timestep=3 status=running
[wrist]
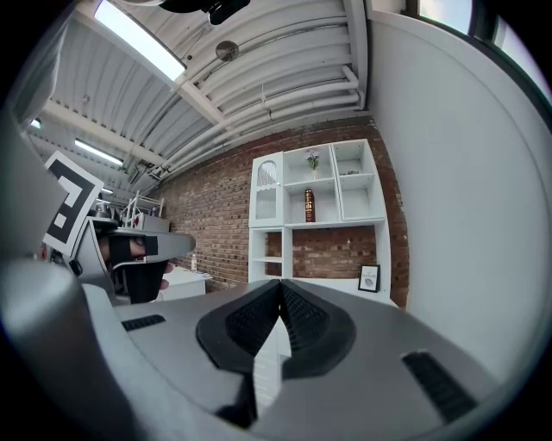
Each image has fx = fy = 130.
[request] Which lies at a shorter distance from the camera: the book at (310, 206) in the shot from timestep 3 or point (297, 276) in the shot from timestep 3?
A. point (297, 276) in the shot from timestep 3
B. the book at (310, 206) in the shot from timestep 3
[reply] B
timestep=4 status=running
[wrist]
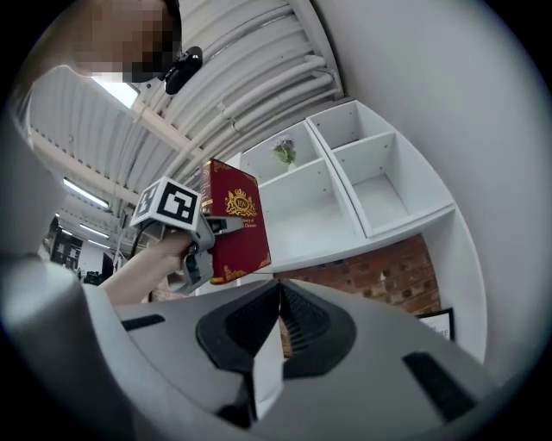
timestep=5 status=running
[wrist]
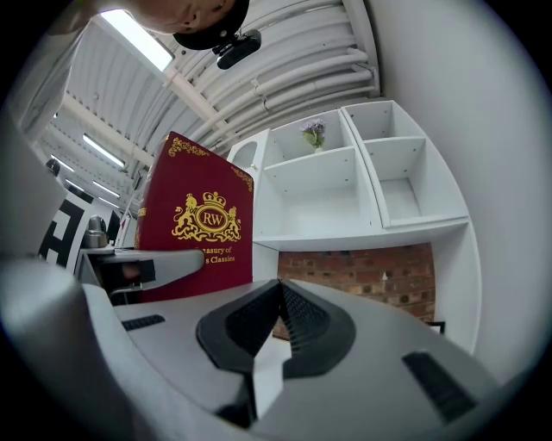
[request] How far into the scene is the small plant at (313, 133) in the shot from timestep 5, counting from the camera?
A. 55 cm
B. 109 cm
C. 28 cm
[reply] A
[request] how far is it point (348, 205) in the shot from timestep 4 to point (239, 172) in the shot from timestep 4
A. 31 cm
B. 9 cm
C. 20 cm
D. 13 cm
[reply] A
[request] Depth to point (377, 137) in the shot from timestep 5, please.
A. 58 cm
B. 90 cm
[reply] A
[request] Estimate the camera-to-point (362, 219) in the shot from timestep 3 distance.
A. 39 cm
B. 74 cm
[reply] B
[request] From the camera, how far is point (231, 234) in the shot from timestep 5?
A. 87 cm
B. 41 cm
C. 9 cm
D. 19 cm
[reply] D
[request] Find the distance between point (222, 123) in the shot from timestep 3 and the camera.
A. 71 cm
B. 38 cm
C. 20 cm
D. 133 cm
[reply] D
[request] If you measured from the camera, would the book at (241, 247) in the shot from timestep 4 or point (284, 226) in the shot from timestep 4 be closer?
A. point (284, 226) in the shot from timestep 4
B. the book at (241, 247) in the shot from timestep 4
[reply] B
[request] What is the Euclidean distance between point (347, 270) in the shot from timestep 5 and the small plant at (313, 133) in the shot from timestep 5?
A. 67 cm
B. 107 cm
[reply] A
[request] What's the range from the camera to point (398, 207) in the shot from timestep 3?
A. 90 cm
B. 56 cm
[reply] A
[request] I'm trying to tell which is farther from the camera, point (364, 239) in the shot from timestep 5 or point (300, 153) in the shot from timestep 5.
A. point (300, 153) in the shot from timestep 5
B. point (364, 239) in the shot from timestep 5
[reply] A
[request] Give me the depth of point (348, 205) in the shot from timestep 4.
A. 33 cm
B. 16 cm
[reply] A
